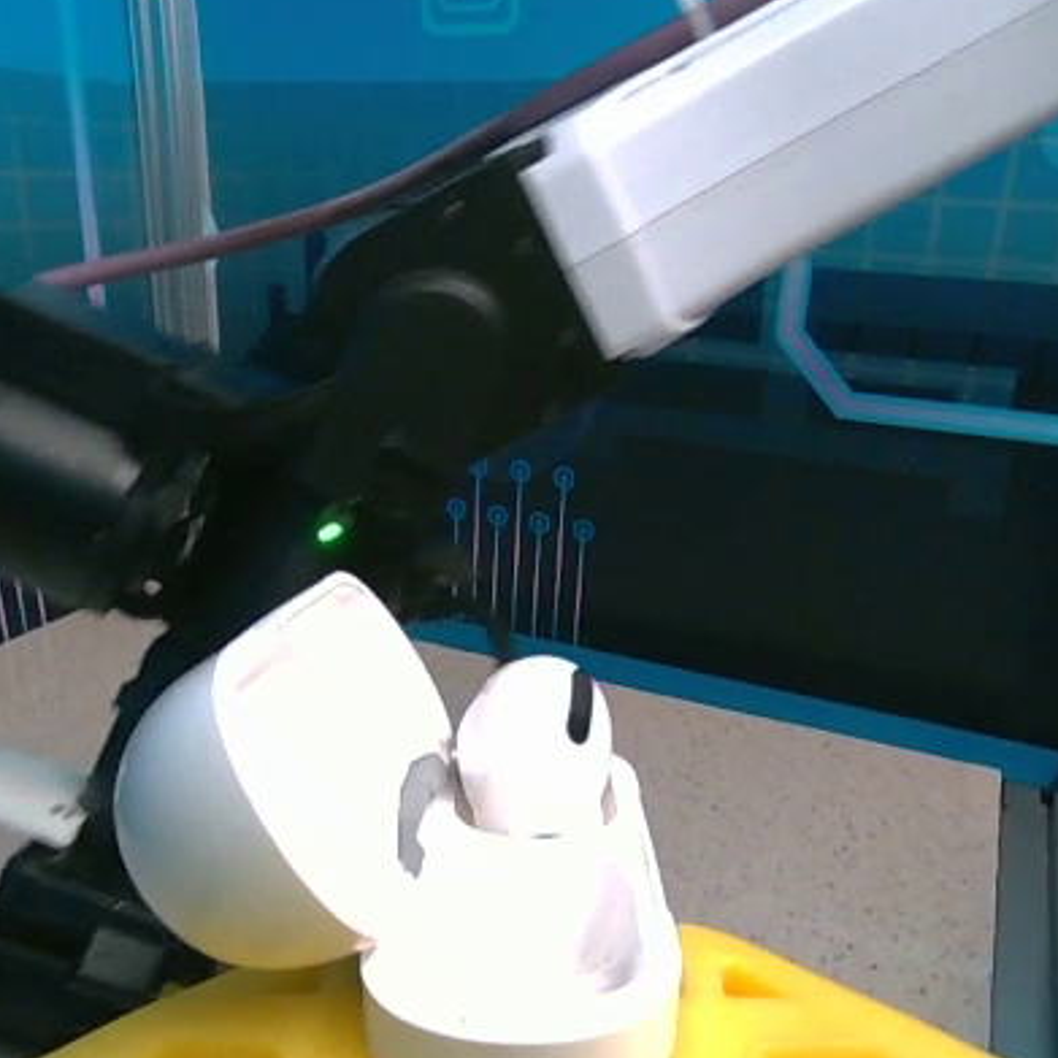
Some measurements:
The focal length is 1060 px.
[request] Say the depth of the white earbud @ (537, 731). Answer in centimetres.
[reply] About 9.6 cm.
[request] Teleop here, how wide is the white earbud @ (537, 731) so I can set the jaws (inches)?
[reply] That'd be about 0.6 in.
